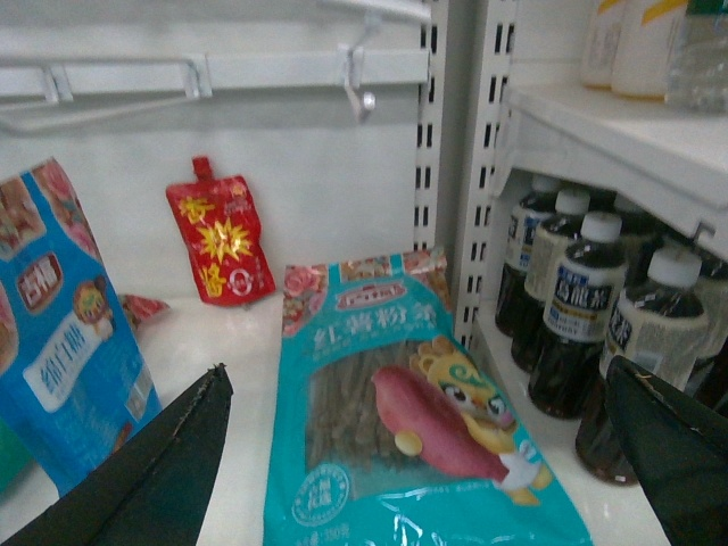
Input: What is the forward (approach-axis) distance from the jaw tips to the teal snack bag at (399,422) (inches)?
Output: 6.5in
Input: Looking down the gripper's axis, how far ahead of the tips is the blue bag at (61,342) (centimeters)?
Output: 15.4cm
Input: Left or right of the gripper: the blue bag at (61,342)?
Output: left
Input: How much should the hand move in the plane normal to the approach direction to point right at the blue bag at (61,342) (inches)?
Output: 8.0in left, 4.2in down
